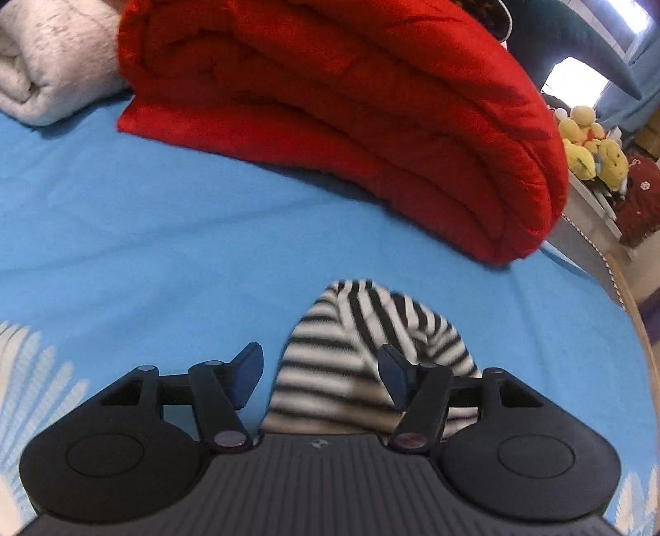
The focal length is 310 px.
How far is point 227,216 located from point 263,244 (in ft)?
0.140

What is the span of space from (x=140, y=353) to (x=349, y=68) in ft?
0.868

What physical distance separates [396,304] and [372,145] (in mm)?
163

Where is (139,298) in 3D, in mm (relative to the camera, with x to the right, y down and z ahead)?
(-129, 15, 188)

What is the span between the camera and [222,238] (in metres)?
0.244

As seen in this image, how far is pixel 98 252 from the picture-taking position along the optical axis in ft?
0.623

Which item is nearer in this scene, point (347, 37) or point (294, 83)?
point (347, 37)

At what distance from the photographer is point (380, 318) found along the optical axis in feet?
0.664

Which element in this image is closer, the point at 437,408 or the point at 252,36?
the point at 437,408

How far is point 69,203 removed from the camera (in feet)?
0.649

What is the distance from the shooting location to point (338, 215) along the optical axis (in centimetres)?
31.8

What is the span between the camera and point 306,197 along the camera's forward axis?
0.314 m

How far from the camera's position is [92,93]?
9.31 inches

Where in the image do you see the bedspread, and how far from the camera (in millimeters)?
(144, 231), 217 millimeters

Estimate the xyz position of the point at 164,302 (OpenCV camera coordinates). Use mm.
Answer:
(-111, 18, 194)

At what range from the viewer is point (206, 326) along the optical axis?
0.199 metres

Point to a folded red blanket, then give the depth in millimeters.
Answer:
(351, 124), 263 millimeters

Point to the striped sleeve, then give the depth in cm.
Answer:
(351, 351), 18.2 cm

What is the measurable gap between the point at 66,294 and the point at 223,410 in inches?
7.20

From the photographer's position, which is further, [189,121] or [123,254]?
[189,121]

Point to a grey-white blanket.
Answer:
(50, 62)
